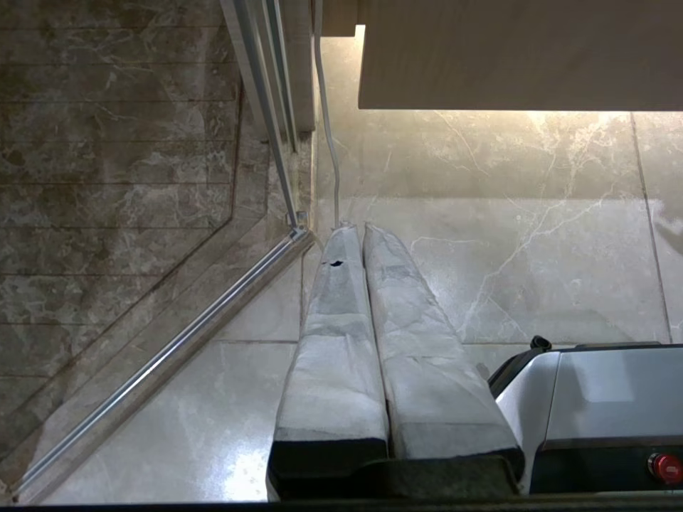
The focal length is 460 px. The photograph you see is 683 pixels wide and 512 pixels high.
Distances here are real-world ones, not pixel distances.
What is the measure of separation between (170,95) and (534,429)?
784 millimetres

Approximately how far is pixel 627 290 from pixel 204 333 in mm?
690

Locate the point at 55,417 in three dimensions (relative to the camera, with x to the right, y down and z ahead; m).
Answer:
(-0.431, 0.244, 0.659)

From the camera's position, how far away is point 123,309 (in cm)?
71.2

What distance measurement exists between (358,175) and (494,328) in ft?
1.13

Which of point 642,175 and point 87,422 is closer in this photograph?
point 87,422

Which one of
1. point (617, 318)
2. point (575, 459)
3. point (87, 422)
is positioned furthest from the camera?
point (617, 318)

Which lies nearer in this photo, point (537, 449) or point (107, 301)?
point (537, 449)

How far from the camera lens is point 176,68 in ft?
2.76

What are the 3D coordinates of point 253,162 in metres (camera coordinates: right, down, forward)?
(-0.157, -0.164, 0.802)

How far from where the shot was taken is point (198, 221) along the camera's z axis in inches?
30.01

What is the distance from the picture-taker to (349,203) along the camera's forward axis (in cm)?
79.3

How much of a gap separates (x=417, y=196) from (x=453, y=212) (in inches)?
2.63

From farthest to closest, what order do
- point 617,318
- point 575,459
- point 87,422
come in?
point 617,318, point 87,422, point 575,459

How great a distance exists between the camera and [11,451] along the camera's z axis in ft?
2.15

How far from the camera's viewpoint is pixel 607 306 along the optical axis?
759 millimetres

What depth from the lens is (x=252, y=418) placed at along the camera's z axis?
69.6cm

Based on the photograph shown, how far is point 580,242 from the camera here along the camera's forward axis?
2.580 feet

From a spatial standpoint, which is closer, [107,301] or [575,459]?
[575,459]

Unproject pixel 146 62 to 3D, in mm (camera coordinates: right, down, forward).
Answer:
(-368, -365, 845)

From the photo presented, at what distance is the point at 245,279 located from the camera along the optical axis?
28.33 inches

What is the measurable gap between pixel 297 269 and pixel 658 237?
611 mm

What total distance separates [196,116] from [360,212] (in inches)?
13.62
